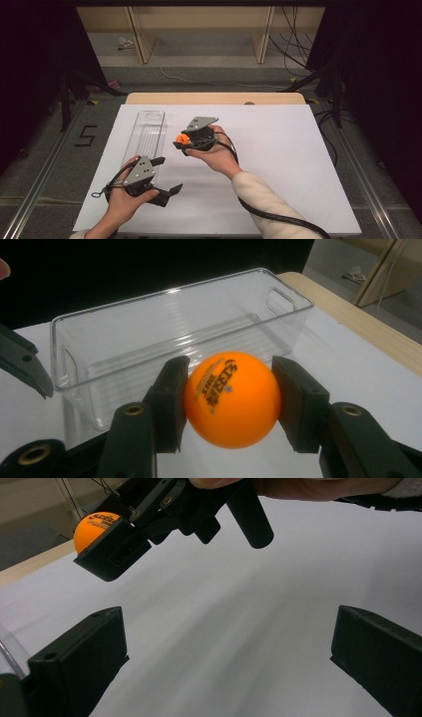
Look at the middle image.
I'm wondering whether the orange ball at (231,398) is less wide than 0.053 metres.
Answer:
yes
please estimate depth for the orange ball at (231,398)
Round it.
Answer:
0.07 metres
